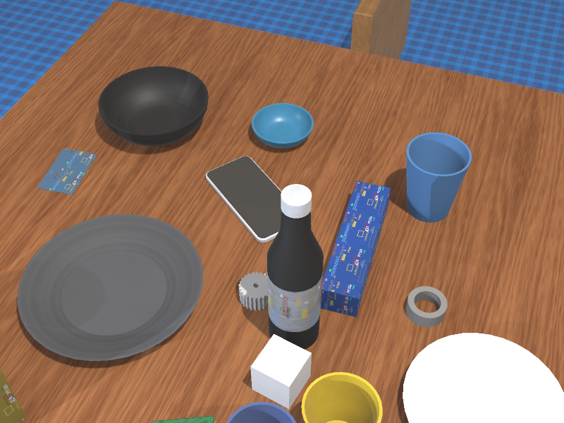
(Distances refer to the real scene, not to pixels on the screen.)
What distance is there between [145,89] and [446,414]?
2.210 feet

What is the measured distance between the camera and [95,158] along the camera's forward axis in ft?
3.58

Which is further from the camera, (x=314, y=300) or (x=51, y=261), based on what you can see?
(x=51, y=261)

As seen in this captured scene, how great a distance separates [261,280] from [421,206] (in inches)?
9.46

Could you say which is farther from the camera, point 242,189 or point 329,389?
point 242,189

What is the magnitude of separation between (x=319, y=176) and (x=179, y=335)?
321 mm

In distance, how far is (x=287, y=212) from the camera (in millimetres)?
718

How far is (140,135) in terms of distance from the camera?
3.433 ft

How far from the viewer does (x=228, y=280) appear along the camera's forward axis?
938 mm

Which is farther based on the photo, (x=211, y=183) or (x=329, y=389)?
(x=211, y=183)

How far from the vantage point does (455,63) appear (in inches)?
98.40

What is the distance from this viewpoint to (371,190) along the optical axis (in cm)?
99.1

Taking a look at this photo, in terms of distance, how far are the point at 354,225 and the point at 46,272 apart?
1.287ft

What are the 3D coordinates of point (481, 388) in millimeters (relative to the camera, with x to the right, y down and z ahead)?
(223, 197, 829)

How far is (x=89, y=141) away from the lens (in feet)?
3.67

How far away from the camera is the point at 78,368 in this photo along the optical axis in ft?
2.79

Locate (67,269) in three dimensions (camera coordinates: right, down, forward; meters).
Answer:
(-0.272, 0.074, 0.941)
